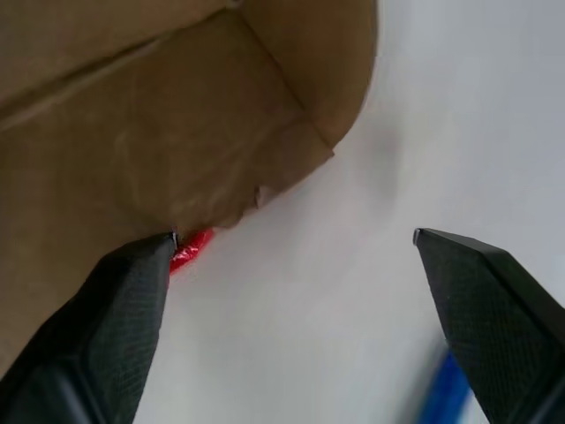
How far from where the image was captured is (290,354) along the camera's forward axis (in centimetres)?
11.1

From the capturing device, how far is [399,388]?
12.1cm

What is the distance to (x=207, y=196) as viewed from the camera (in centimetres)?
10.7

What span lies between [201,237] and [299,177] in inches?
1.47

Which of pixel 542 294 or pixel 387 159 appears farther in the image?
pixel 387 159

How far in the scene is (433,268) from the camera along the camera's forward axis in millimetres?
93

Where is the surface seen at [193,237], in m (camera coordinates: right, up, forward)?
(-0.025, -0.008, 0.104)

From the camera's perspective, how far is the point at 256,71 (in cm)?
11.9

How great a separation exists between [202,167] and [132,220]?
0.026 m

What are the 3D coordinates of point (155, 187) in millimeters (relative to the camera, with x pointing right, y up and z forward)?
(-37, 7, 104)

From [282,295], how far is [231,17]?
9.6 centimetres

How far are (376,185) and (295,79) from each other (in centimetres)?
4.6

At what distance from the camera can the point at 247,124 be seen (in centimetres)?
11.5

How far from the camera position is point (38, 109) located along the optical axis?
4.02 inches

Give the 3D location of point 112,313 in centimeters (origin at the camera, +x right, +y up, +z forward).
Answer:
(-2.9, -1.8, 6.1)

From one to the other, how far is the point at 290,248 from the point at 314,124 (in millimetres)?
44

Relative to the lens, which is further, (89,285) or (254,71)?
(254,71)

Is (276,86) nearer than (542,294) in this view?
No

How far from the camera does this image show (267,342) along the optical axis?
0.109 metres

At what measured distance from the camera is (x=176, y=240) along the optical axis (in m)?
0.098

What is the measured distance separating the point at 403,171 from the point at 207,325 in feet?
0.278
